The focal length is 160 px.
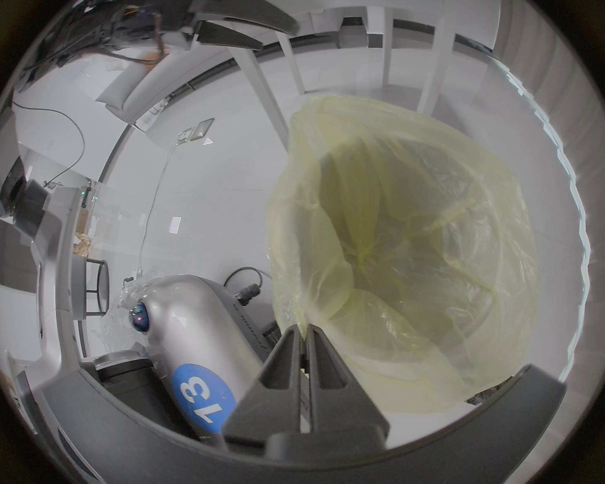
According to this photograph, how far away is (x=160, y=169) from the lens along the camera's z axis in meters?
0.71

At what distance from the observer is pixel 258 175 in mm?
473

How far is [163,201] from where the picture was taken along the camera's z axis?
0.62 meters

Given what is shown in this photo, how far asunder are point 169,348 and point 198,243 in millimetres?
405

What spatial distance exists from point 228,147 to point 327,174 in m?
0.60

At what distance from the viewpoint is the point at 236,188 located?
0.49 metres

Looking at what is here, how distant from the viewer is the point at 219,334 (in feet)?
0.53

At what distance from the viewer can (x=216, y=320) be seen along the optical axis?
170 millimetres

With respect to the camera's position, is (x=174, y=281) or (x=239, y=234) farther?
(x=239, y=234)

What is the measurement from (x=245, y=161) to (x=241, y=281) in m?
0.39

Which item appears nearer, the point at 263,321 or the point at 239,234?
the point at 263,321

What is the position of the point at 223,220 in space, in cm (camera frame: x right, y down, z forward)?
(-24.2, -6.8, 47.6)

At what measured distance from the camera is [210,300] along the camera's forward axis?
185 millimetres

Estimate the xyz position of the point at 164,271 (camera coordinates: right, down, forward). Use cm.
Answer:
(-53.5, 11.3, 51.9)

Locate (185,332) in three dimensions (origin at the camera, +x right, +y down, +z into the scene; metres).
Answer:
(-0.142, 0.110, 0.157)

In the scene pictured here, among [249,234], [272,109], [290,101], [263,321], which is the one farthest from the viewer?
[290,101]

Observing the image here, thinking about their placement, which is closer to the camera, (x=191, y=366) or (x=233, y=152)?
(x=191, y=366)

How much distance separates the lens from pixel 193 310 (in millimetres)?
172

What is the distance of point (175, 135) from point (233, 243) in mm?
976

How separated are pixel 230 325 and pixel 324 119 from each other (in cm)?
24.5

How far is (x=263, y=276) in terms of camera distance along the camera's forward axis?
0.40m

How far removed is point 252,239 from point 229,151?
393 millimetres

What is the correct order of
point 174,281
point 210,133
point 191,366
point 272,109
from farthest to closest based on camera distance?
point 210,133, point 272,109, point 174,281, point 191,366
